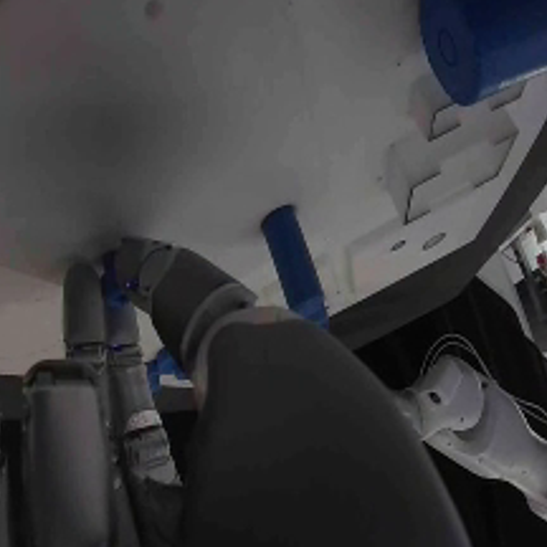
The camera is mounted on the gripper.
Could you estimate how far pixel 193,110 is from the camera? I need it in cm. 8.8
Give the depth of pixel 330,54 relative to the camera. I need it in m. 0.108
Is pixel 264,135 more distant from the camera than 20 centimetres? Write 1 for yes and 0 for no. 0
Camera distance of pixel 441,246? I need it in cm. 33.9
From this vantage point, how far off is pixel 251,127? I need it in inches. 4.1
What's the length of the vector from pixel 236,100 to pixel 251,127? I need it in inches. 0.5
